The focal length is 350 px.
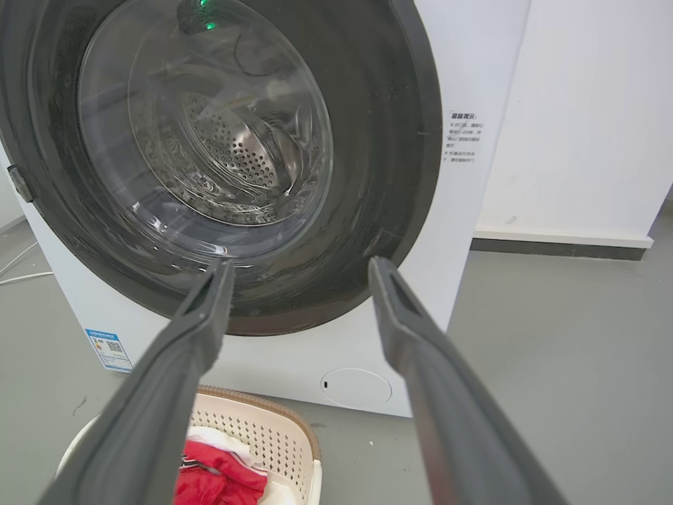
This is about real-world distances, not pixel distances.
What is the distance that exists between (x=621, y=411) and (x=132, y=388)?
86.1 centimetres

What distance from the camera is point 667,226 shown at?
1257mm

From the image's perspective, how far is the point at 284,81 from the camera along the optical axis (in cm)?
35.2

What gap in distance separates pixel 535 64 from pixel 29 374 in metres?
1.362

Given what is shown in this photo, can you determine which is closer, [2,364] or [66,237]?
[66,237]

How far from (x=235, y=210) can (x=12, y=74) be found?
0.290 meters

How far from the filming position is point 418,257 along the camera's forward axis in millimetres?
425

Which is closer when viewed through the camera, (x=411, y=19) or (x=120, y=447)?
(x=120, y=447)

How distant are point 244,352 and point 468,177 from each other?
1.425 ft

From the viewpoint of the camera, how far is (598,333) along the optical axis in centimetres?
83.7

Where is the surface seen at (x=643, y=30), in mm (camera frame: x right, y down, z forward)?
(662, -479, 784)

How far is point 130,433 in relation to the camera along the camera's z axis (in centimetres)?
6.0

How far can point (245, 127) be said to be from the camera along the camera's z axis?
406 millimetres

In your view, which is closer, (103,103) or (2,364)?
(103,103)

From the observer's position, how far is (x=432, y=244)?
0.413 m

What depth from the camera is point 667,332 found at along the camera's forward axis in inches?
32.97

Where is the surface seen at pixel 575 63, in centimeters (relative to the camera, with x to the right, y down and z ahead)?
(54.4, -43.2, 83.3)
